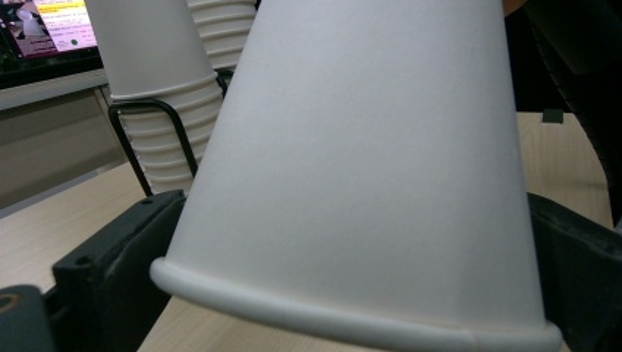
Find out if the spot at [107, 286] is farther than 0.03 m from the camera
yes

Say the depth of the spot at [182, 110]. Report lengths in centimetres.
From the lens, the spot at [182, 110] is about 24.5 cm away.

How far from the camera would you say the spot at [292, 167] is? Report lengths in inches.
The spot at [292, 167] has a depth from the camera of 2.4 in.

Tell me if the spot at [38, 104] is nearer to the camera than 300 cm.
yes

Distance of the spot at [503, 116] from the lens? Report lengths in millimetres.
From the viewpoint of this photo, the spot at [503, 116] is 69 mm away.

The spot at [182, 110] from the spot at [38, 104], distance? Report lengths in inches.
The spot at [38, 104] lies at a distance from the spot at [182, 110] of about 56.4 in.

